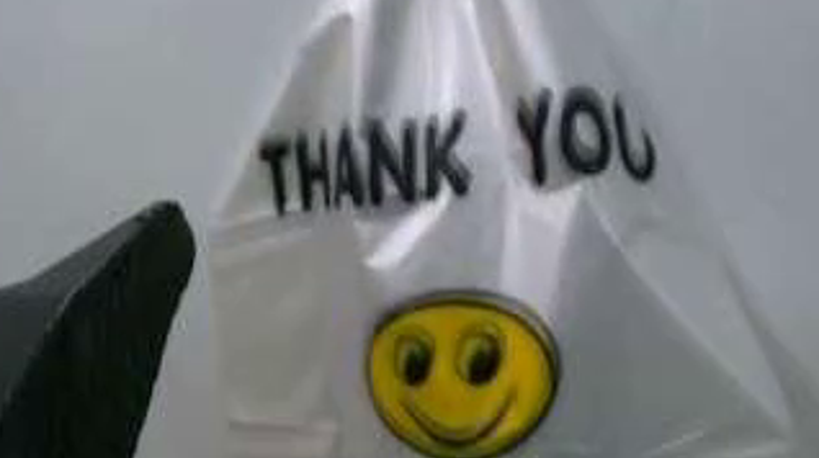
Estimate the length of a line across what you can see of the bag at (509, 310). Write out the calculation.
True size ≈ 29.3 cm
Edges: (220, 336), (739, 290)
Apparent size = √((739 − 220)² + (336 − 290)²) = 521 px
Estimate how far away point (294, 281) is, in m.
0.473
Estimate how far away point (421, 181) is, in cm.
43.1
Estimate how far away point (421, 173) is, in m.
0.431
